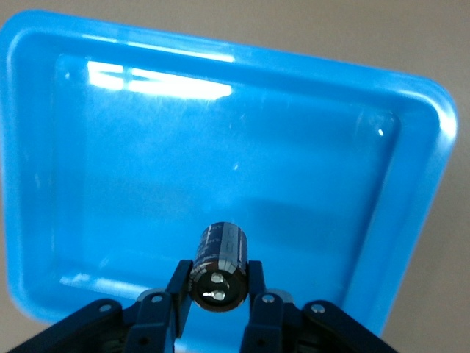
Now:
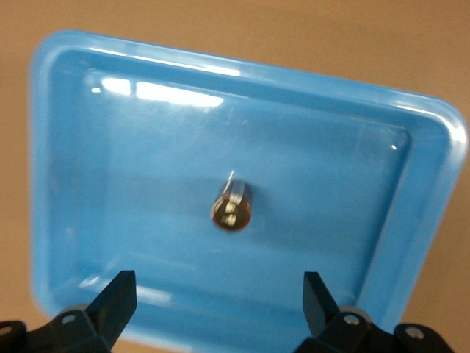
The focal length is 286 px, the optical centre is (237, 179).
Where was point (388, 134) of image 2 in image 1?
[376, 119]
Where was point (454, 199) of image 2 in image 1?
[444, 187]
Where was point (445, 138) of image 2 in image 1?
[434, 122]
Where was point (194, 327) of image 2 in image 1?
hidden
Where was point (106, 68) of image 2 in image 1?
[78, 52]
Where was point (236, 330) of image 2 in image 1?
[223, 325]
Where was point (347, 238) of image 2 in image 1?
[335, 229]
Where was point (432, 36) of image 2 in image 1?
[422, 15]
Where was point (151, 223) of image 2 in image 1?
[132, 217]
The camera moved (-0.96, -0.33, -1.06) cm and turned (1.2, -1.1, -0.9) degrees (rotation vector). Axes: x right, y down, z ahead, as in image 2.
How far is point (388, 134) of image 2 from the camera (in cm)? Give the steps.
Same point in image 1: (376, 119)
Lens distortion: small
Without the rotation = (376, 119) rotated by (-1.2, 1.1, 0.9) degrees = (383, 127)
Parallax in y = 127 − 134 = -7 px, too small to triangulate
Estimated depth ≈ 23.0 cm
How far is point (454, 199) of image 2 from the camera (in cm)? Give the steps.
Same point in image 1: (444, 187)
Lens distortion: small
Without the rotation = (444, 187) rotated by (-1.2, 1.1, 0.9) degrees = (452, 197)
Parallax in x = 452 − 454 = -2 px, too small to triangulate
Estimated depth ≈ 23.9 cm
